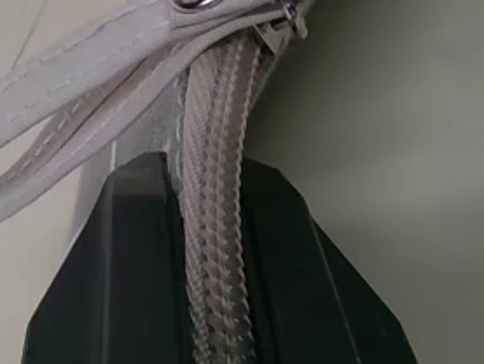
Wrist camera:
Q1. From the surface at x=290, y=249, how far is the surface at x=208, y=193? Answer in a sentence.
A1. The actual distance between the surface at x=290, y=249 and the surface at x=208, y=193 is close to 1.0 cm.

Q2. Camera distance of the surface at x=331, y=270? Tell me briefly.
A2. The surface at x=331, y=270 is at a depth of 7.0 cm.

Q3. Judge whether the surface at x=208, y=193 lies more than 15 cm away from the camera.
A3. Nope.

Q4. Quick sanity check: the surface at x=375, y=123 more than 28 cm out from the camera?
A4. Nope.

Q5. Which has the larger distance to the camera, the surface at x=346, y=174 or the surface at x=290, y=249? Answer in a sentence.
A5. Of the pair the surface at x=346, y=174 and the surface at x=290, y=249, the one farther out is the surface at x=346, y=174.

